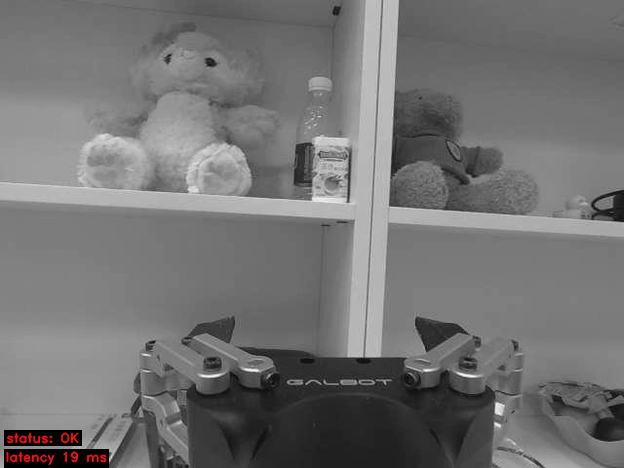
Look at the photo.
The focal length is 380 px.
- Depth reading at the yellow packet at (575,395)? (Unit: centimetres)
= 59.8
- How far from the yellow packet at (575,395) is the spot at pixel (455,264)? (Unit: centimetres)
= 26.8
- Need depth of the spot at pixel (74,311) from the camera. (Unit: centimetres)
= 61.4
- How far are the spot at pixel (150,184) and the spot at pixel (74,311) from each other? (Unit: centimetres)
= 29.9
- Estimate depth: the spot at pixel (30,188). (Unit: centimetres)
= 38.3
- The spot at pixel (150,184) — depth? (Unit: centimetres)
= 46.7
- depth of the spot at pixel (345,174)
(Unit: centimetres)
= 44.8
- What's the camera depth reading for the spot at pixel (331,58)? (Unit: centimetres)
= 65.3
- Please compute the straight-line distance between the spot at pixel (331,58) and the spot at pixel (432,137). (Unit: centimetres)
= 23.6
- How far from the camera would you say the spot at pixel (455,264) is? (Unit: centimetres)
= 67.8
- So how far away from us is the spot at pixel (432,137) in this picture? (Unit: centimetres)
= 55.7
